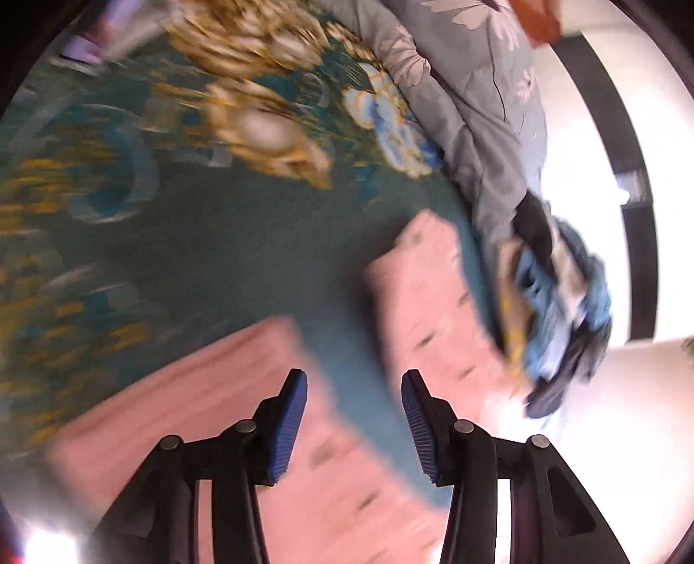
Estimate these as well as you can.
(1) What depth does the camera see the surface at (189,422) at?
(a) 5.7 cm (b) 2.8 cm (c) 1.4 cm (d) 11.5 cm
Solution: d
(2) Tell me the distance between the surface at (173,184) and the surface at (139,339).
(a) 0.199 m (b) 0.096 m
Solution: b
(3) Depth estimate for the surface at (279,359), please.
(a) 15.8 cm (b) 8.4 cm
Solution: a
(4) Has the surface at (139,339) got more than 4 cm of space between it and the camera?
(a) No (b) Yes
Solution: b
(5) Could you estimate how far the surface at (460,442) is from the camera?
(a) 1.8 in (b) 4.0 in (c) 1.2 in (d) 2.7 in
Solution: d
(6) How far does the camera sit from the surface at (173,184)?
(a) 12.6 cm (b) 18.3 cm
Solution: a
